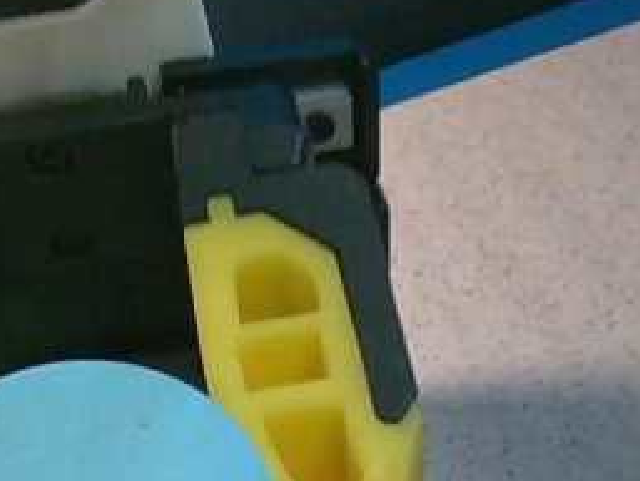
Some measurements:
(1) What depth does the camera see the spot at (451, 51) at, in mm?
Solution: 775mm
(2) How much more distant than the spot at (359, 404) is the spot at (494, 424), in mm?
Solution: 345mm
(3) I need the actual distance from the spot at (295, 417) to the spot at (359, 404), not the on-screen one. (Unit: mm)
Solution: 8mm
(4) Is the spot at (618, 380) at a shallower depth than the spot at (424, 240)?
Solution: yes
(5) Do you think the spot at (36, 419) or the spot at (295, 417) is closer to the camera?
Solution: the spot at (36, 419)
